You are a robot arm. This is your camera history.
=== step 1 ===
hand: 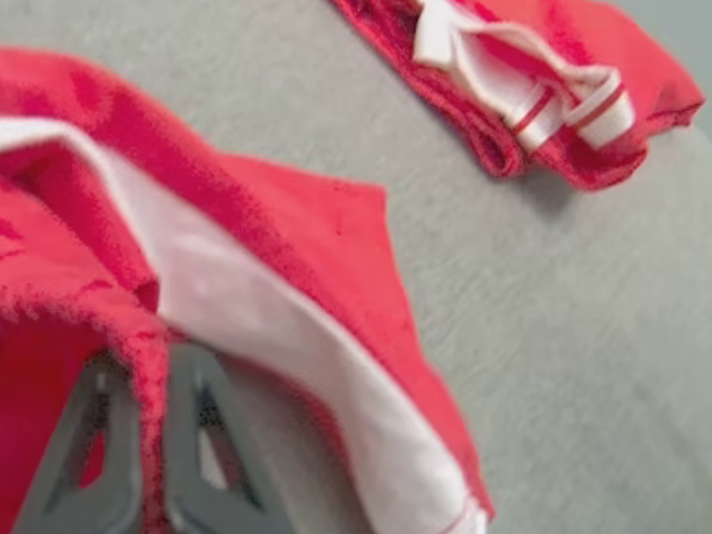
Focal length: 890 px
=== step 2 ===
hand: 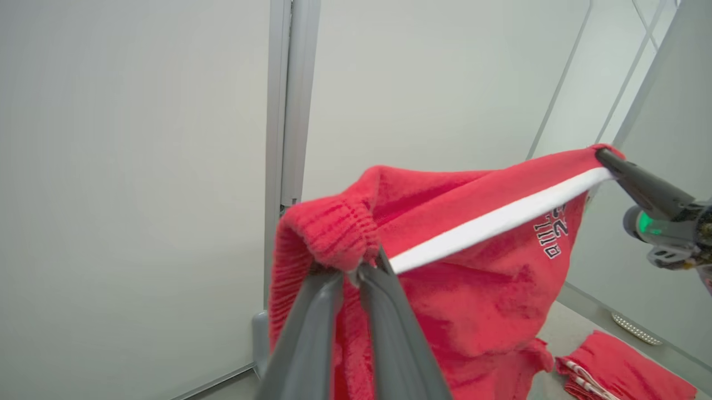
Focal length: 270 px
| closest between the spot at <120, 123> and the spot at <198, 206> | the spot at <120, 123> |
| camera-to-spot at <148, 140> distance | 348 mm |
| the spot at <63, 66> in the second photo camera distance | 267 mm |
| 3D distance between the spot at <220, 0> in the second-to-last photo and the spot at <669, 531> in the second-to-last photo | 249 mm |
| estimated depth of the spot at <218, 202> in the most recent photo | 446 mm |
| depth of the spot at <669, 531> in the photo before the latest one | 316 mm |
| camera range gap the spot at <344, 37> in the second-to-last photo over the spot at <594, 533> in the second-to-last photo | 94 mm |
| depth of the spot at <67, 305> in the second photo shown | 363 mm |
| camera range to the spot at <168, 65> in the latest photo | 325 mm |
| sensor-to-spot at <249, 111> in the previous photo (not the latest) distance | 309 mm |
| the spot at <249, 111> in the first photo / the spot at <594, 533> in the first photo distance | 176 mm |
